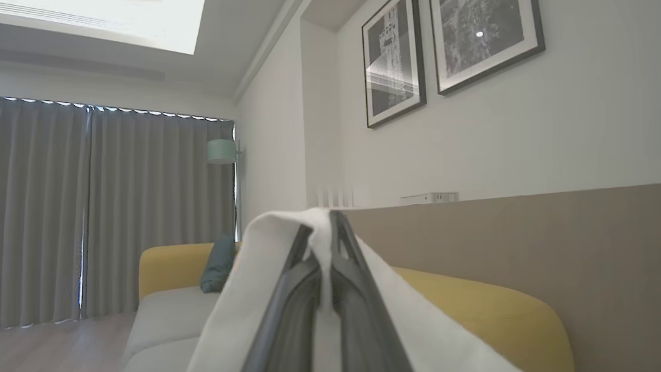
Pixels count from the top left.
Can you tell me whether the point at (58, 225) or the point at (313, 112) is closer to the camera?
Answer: point at (313, 112)
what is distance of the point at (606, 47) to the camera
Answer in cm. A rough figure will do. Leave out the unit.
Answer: 84
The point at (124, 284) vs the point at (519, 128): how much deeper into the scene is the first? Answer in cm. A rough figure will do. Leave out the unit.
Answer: 190
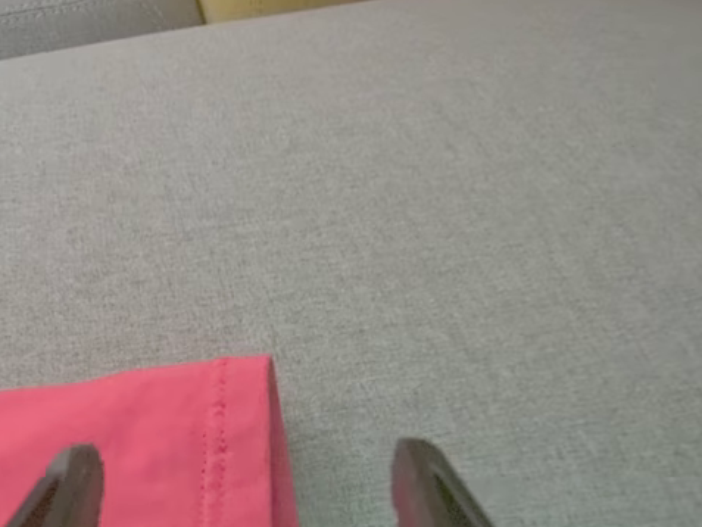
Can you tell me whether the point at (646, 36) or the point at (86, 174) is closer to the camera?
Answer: point at (86, 174)
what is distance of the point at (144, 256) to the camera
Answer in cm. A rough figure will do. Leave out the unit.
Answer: 26
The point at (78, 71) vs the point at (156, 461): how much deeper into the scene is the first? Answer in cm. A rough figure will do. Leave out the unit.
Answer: 21
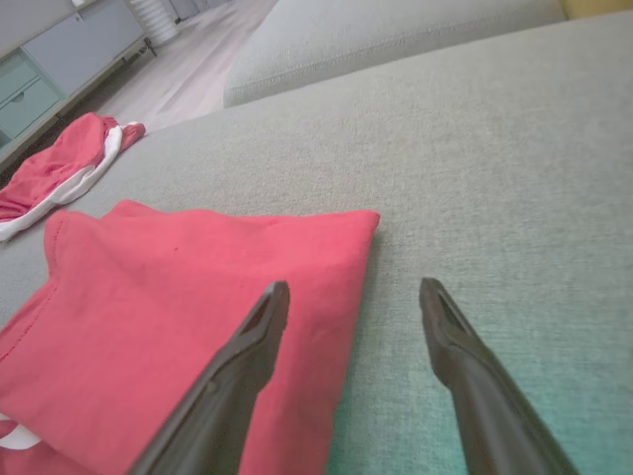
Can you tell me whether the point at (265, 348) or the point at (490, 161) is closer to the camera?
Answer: point at (265, 348)
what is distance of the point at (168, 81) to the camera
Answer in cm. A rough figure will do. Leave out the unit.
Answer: 219
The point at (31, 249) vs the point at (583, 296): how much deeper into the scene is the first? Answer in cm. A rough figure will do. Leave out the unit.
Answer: 22
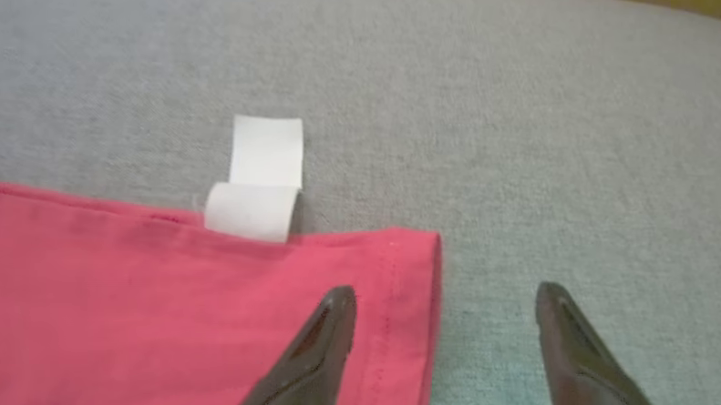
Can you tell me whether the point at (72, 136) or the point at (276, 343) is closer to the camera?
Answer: point at (276, 343)
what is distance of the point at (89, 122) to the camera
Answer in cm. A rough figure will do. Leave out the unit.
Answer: 19
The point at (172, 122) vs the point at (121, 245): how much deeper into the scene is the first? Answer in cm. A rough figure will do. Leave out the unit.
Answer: 4
